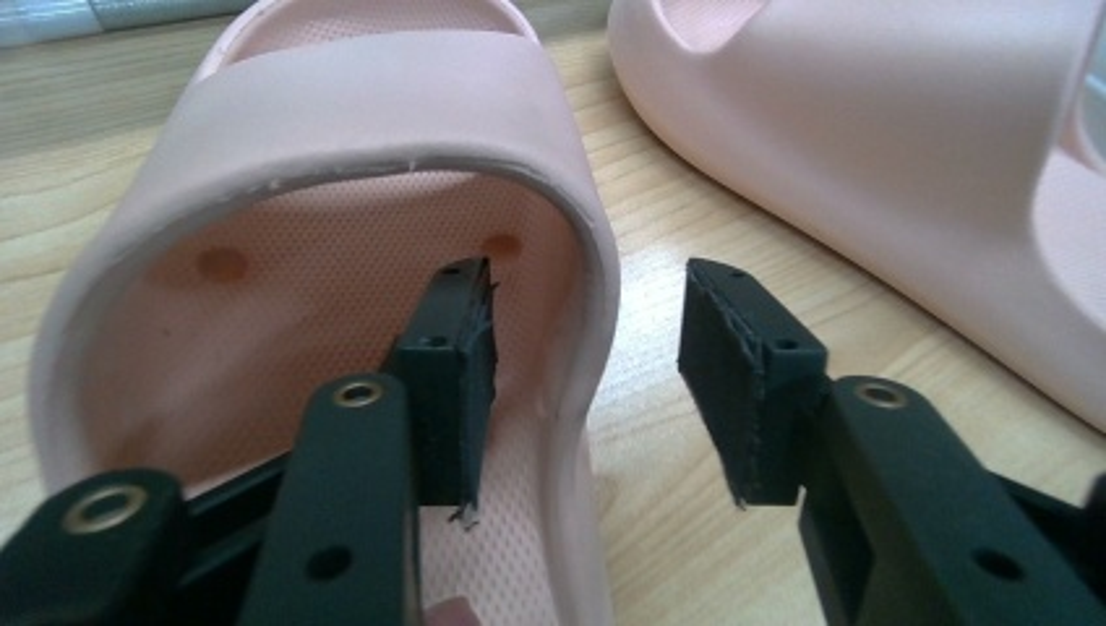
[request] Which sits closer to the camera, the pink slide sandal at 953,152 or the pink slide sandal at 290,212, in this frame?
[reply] pink slide sandal at 290,212
